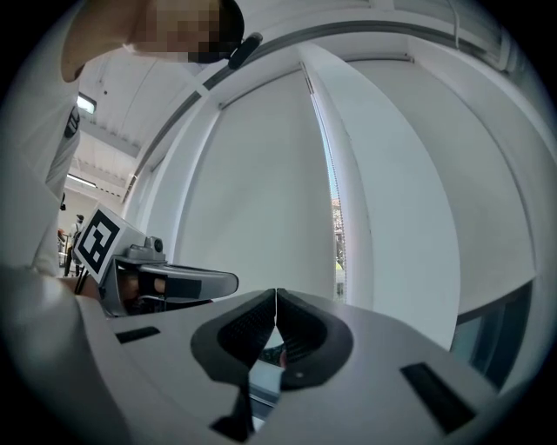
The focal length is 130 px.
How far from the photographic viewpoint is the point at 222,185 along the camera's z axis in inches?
20.57

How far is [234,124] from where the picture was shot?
0.659 metres

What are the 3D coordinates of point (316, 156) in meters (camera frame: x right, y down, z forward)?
(0.115, -0.204, 0.368)

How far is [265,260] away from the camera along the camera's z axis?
1.153 feet

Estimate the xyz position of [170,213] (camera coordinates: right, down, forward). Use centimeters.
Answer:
(-57.0, -5.4, 57.5)

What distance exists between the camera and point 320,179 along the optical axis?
343 millimetres

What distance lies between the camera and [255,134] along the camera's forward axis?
53.5 cm

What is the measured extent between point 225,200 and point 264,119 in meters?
0.449

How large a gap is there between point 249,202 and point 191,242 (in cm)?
34.2

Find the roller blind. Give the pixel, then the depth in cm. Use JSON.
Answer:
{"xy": [251, 183], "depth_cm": 45.0}

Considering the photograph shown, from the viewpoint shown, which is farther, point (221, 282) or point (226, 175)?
point (226, 175)

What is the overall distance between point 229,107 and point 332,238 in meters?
1.233

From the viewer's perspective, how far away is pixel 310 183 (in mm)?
354

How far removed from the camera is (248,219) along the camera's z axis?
41.3 cm

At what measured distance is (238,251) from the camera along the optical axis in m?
0.398

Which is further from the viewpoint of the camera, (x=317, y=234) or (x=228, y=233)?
(x=228, y=233)

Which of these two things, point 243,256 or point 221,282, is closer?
point 221,282

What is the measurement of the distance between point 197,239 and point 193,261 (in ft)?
0.304
